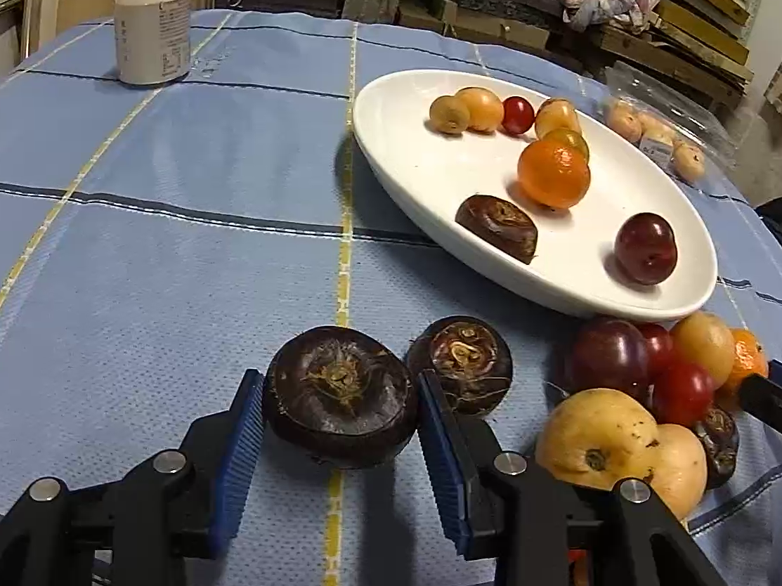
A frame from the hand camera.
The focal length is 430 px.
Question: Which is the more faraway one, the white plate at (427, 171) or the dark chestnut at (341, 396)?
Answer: The white plate.

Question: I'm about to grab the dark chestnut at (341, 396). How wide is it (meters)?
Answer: About 0.043 m.

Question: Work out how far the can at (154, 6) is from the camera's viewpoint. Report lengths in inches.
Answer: About 10.2 in.

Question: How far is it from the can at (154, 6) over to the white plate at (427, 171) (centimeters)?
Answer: About 23.9 cm.

